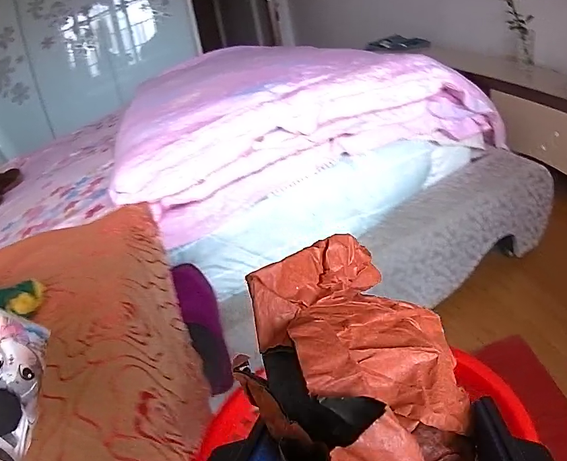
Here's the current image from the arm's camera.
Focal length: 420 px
> Could you check if the spot at pixel (538, 344) is closer to the camera than 30cm?
nope
> How far off is the spot at pixel (395, 127) from the spot at pixel (402, 19) in cm? Just the number.
200.0
> Which sits in front relative to the camera, the spot at pixel (469, 260) or the spot at pixel (366, 345)?
spot at pixel (366, 345)
> Which one is less deep in the scene, the spot at pixel (395, 127) or the spot at pixel (372, 38)?
spot at pixel (395, 127)
> Is the spot at pixel (402, 19) further back in the scene than the spot at pixel (79, 137)?
yep
> Give me the direct distance from the spot at pixel (372, 38) to the spot at pixel (469, 260). In cm, please. Just the number.
243.8
> Can you measure the spot at pixel (79, 137) to the spot at pixel (538, 344) in cm? Just the number.
217.3
